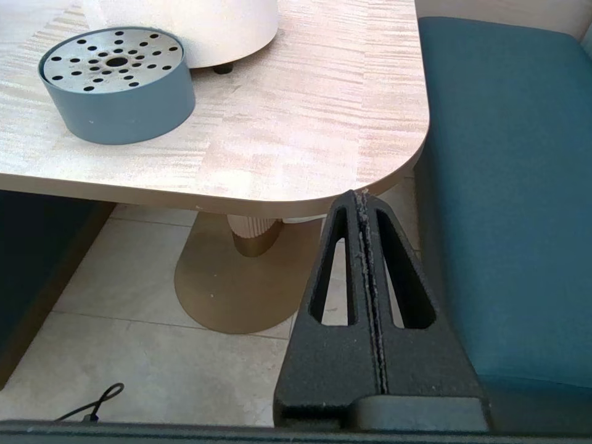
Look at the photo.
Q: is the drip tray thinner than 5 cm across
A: no
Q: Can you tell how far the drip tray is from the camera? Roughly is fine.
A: 32 cm
